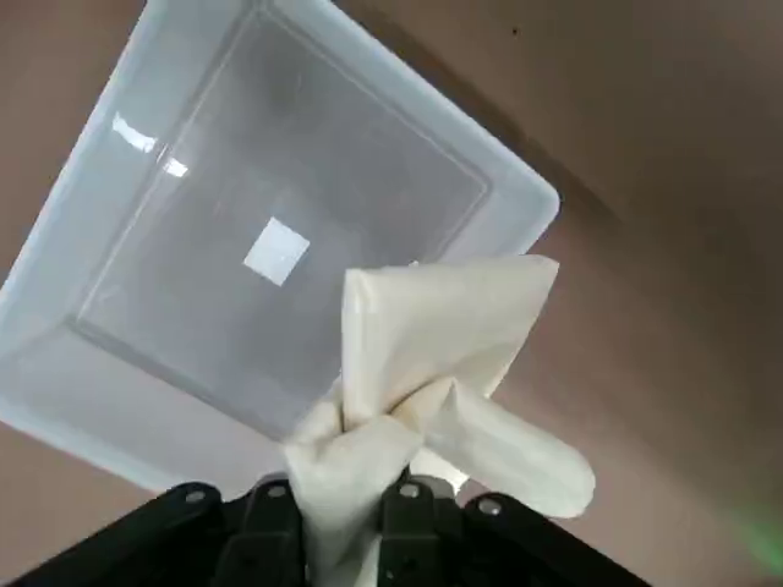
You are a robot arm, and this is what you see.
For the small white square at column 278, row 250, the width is 35 mm.
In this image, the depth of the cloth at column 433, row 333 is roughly 174 mm.
